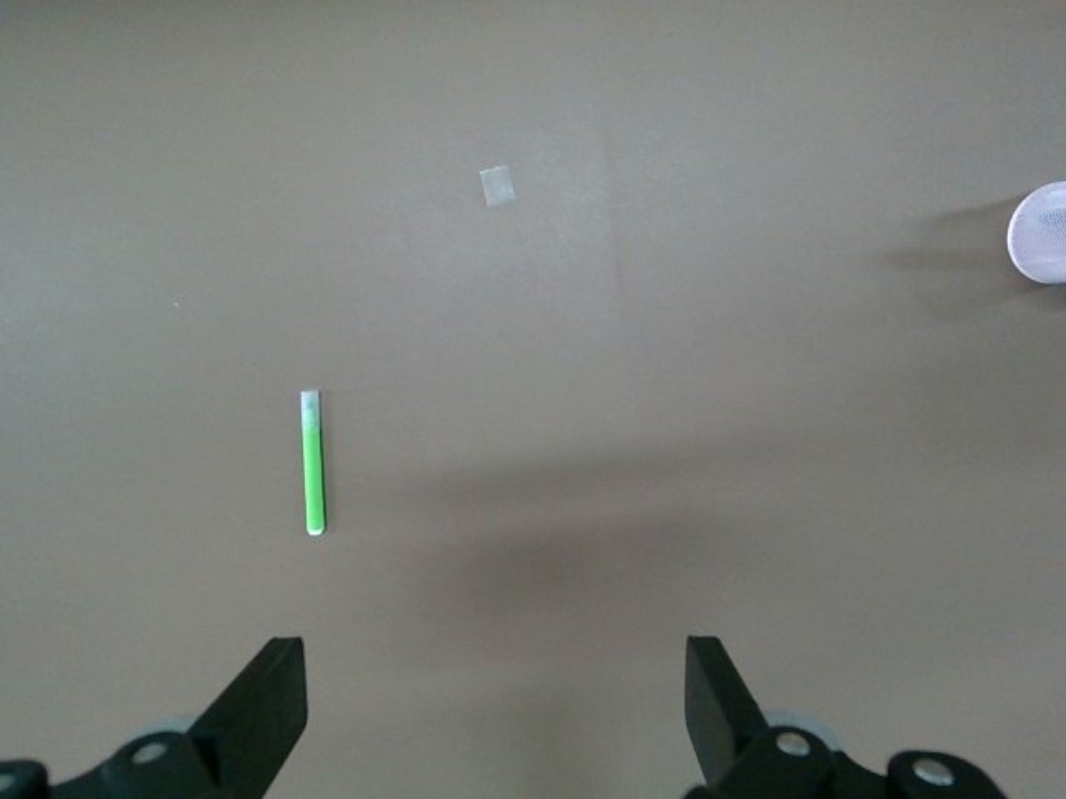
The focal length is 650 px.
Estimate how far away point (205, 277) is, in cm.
56.5
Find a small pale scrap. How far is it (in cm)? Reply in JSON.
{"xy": [497, 187], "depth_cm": 54.3}
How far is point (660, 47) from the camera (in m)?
0.520
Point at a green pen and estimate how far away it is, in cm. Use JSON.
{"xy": [308, 398], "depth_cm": 57.5}
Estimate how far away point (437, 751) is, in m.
0.621
